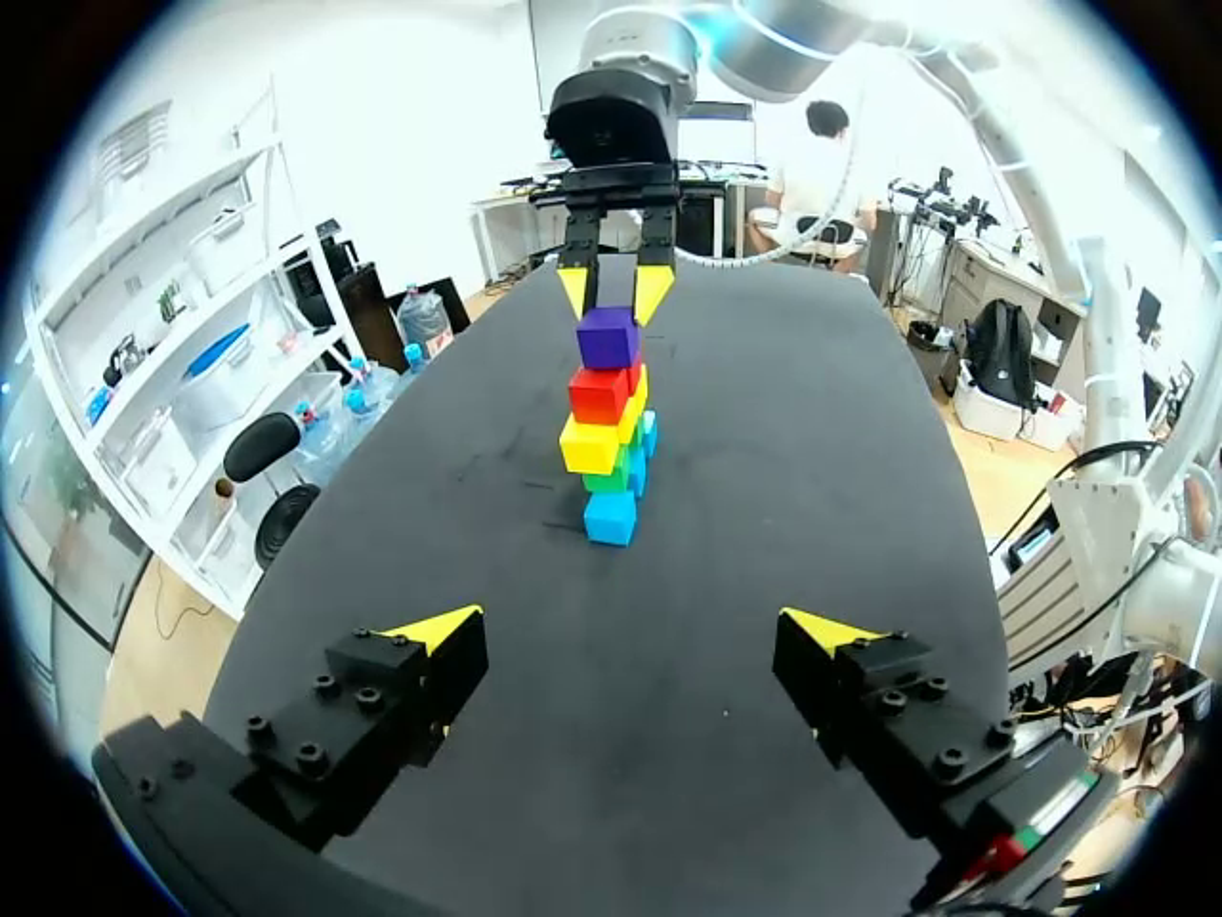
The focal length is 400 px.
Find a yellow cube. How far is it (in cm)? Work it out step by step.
Pixel: (587, 444)
Edges: (561, 441), (616, 455)
Apparent size = √((616 − 561)² + (455 − 441)²) = 57 px
Real size ≈ 3.7 cm
Depth = focal length × real size ÷ apparent size = 400 × 3.7 ÷ 57 = 26.0 cm
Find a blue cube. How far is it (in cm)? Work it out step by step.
Pixel: (608, 511)
Edges: (611, 493), (611, 543)
Apparent size = 543 − 493 = 50 px
Real size ≈ 3.7 cm
Depth = focal length × real size ÷ apparent size = 400 × 3.7 ÷ 50 = 29.6 cm
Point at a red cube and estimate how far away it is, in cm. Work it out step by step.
Pixel: (600, 392)
Edges: (600, 371), (600, 423)
Apparent size = 423 − 371 = 52 px
Real size ≈ 3.3 cm
Depth = focal length × real size ÷ apparent size = 400 × 3.3 ÷ 52 = 25.4 cm
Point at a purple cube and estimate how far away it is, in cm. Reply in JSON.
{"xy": [608, 335], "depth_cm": 22.6}
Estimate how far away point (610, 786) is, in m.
0.181
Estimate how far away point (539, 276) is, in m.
0.734
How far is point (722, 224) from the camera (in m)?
2.192
